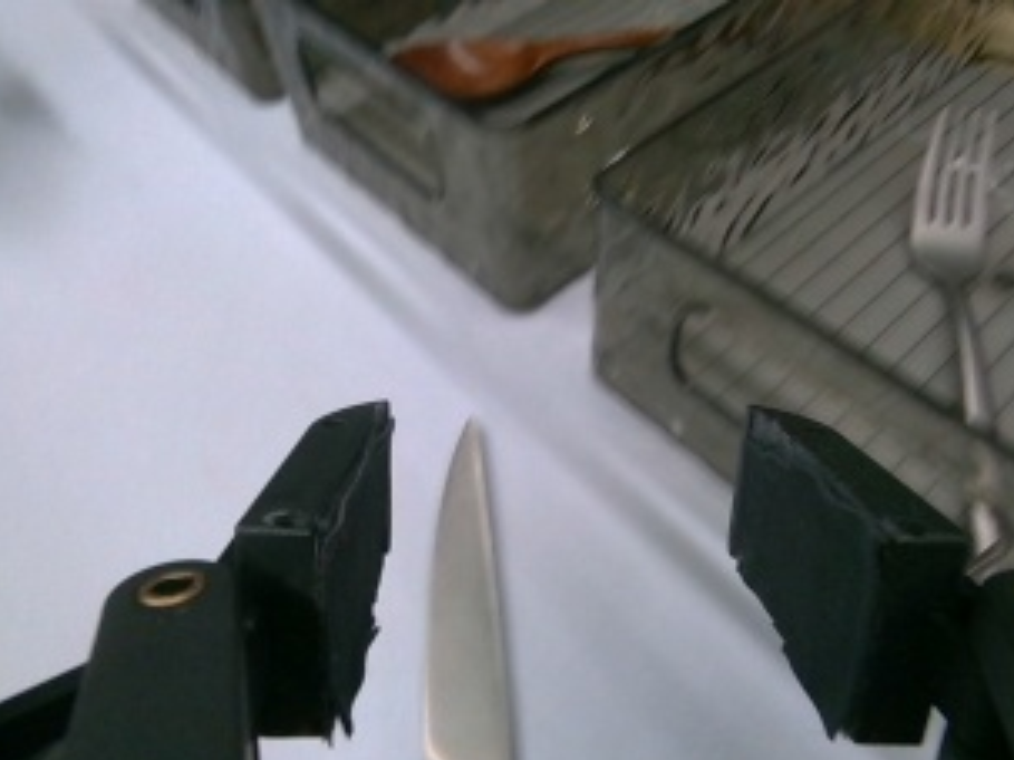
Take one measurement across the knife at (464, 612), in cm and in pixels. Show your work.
Actual span ≈ 2.1 cm
Opposite edges: (428, 615), (505, 610)
Apparent span = √((505 - 428)² + (615 - 610)²) = 77 px
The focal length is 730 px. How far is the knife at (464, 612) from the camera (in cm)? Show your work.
Distance = focal length · actual span / apparent span = 730 · 2.1 / 77 = 19.9 cm
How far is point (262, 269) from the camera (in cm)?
27.7
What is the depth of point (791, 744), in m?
0.17
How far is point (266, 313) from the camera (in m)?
0.26
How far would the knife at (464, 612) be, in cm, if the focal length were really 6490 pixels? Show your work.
Distance = focal length · actual span / apparent span = 6490 · 2.1 / 77 = 177.0 cm
